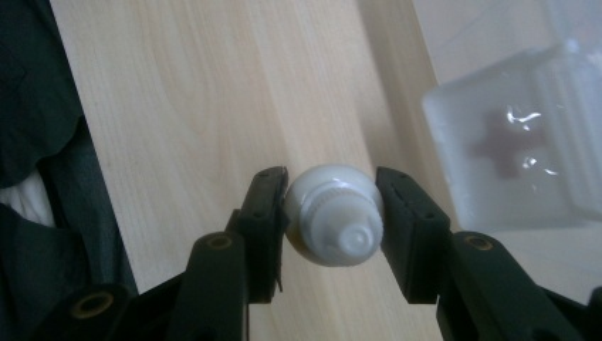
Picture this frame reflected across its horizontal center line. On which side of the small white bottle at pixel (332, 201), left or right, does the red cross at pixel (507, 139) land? right
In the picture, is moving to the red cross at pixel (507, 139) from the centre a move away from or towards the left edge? away from
